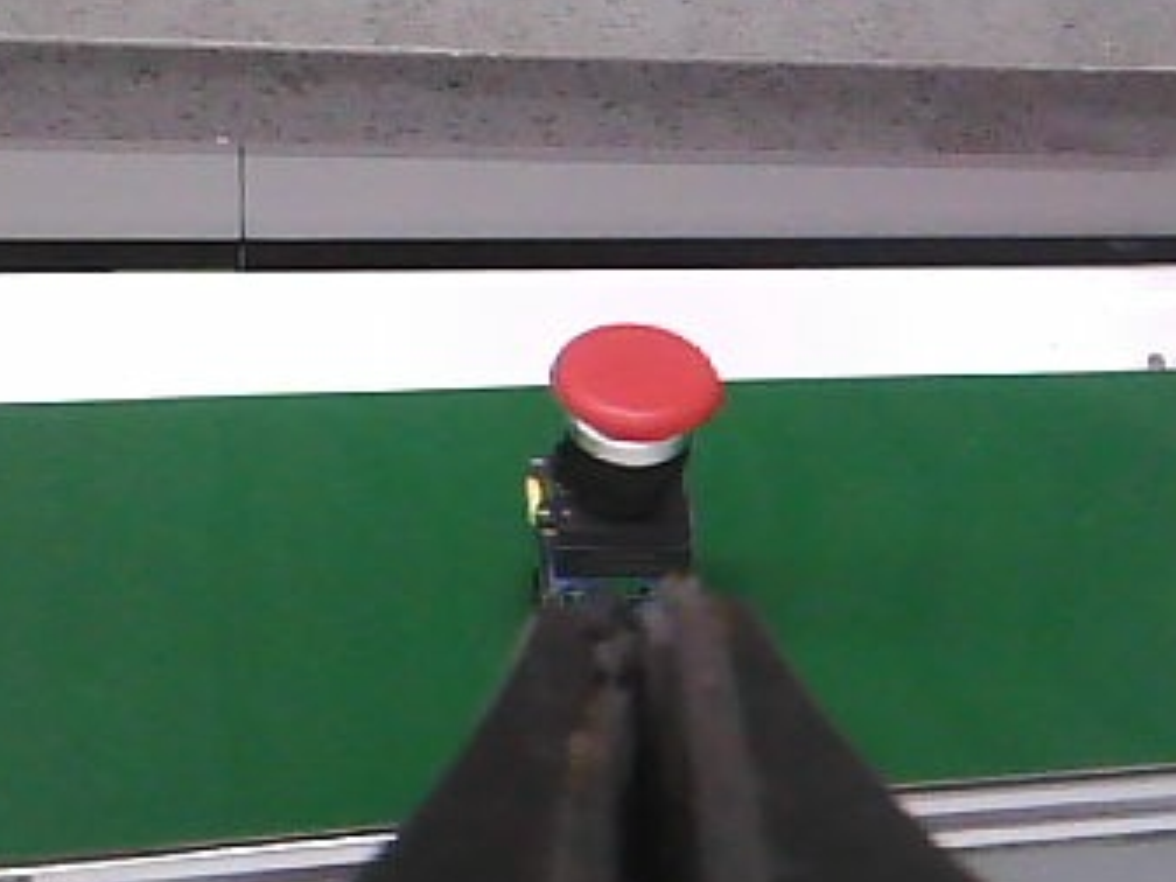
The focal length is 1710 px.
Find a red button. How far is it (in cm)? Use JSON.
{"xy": [638, 383], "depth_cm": 37.9}
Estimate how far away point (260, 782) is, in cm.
36.9
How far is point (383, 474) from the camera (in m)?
0.453
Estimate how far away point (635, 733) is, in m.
0.110
